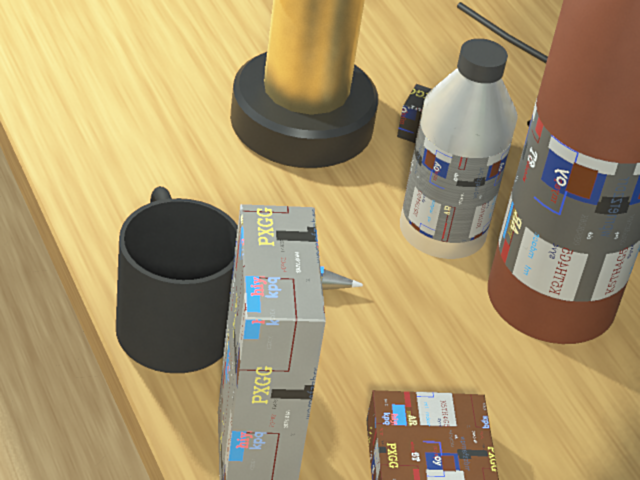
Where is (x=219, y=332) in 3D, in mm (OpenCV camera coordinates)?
(-61, 56, 940)

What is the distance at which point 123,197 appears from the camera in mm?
1058

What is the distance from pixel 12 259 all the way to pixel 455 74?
992mm

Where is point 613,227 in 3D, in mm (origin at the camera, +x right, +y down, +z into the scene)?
(178, -8, 935)

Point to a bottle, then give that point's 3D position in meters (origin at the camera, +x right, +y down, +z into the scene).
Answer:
(460, 155), at (0.090, -0.054, 0.989)

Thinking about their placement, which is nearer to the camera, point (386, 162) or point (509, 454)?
point (509, 454)

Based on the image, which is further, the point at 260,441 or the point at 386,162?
the point at 386,162

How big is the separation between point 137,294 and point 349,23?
0.852 feet

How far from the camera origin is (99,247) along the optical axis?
101.9 centimetres

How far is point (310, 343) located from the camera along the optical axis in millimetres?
769

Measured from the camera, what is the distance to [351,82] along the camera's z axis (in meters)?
1.12

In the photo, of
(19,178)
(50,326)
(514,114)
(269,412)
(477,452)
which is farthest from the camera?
(50,326)

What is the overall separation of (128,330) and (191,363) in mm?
43

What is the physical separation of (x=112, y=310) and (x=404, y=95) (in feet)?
1.05

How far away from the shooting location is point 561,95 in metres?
0.89

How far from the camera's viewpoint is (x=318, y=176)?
1.10 m

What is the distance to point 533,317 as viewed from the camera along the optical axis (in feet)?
3.26

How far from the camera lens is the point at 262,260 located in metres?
0.78
